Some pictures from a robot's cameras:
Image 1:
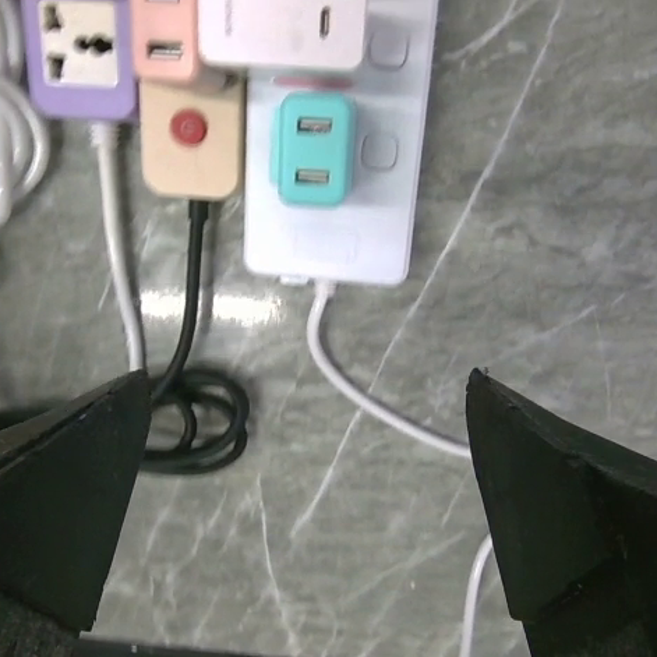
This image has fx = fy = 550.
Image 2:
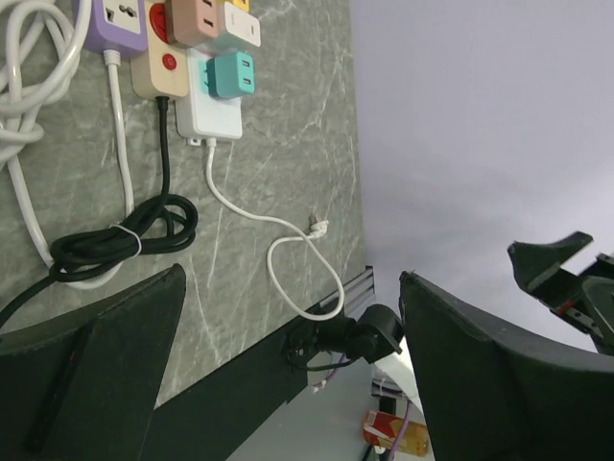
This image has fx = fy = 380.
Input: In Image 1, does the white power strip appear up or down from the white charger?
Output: down
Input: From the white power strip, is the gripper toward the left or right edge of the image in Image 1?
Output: left
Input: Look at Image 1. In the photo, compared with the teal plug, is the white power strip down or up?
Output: down
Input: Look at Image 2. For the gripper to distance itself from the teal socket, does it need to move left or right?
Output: right
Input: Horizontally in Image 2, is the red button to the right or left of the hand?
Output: left
